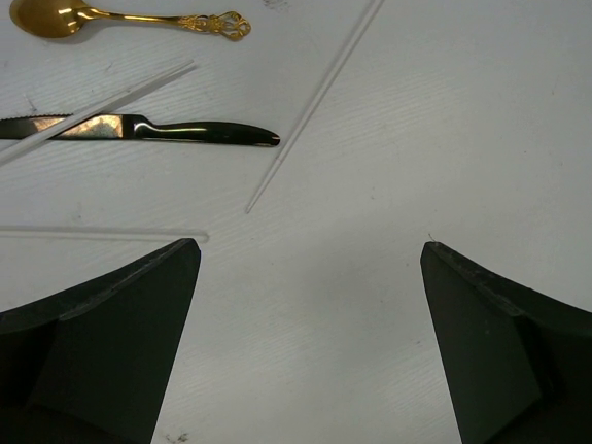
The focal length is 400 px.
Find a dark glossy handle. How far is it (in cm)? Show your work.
Location: (207, 132)
Endpoints: (136, 128), (277, 136)
Span in the image = √((277 − 136)² + (136 − 128)²) = 141 px
Actual span ≈ 10.5 cm
Depth = focal length × actual span / span in the image = 400 × 10.5 / 141 = 29.8 cm
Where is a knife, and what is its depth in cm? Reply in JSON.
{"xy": [104, 127], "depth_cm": 29.4}
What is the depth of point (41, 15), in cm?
27.5
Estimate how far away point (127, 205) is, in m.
0.302
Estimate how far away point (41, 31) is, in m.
0.278
